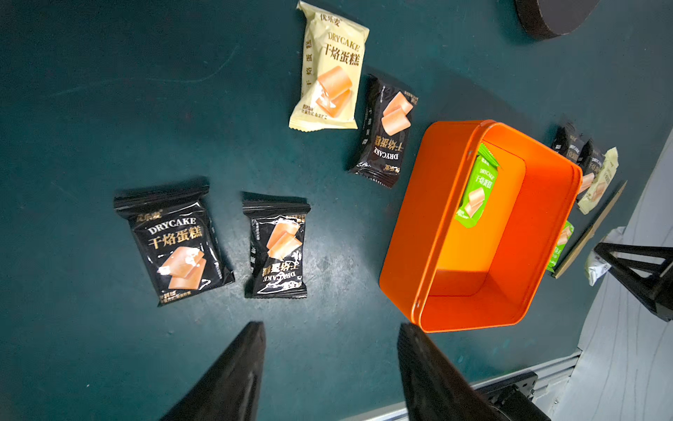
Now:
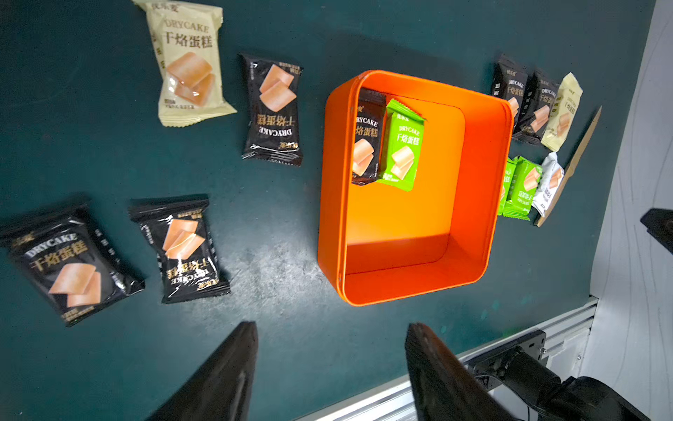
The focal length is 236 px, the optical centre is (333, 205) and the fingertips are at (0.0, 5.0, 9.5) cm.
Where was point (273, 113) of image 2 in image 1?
[387, 136]
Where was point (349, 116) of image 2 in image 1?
[466, 157]
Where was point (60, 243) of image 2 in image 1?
[180, 225]
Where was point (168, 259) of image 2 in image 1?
[268, 257]
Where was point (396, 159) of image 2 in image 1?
[471, 198]
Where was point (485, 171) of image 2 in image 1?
[541, 224]
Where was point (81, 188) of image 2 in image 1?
[203, 173]
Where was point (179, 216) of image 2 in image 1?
[287, 217]
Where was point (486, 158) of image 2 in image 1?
[545, 213]
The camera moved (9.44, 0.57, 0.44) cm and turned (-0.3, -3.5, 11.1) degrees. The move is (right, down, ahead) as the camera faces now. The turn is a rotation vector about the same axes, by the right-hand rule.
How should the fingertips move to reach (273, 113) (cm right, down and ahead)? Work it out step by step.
Same point in image 1: (387, 136)
Lens distortion: small
Without the rotation = (387, 136) rotated by (0.3, 3.5, -11.1) degrees = (388, 123)
Disparity in x = 388 - 273 = 115 px
Pixels from centre = 388 - 333 = 55 px
Depth = (focal length * move right - pixels from centre * move ahead) / disparity = (236 * 9.44 - 55 * 0.44) / 115 = (2227.84 - 24.2) / 115 = 2203.64 / 115 = 19.2 cm
Right of the camera ≈ -4.9 cm
Down from the camera ≈ -7.0 cm
From the fingertips = (right, down, depth) - fingertips = (-4.9, -7.0, 19.2) - (0.0, 5.0, 9.5) = (-4.9, -12.0, 9.7) cm
Would closing now pinch that exact spot? no
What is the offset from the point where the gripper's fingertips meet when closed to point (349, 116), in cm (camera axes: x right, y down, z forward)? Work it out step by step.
Same point in image 1: (466, 157)
Lens distortion: small
Without the rotation = (466, 157) rotated by (0.3, 3.5, -11.1) degrees = (473, 127)
Disparity in x = 473 - 349 = 124 px
Pixels from centre = 473 - 333 = 140 px
Depth = (focal length * move right - pixels from centre * move ahead) / disparity = (236 * 9.44 - 140 * 0.44) / 124 = (2227.84 - 61.6) / 124 = 2166.24 / 124 = 17.5 cm
Right of the camera ≈ 1.2 cm
Down from the camera ≈ -6.1 cm
From the fingertips = (right, down, depth) - fingertips = (1.2, -6.1, 17.5) - (0.0, 5.0, 9.5) = (1.2, -11.1, 8.0) cm
Would closing now pinch that exact spot? no
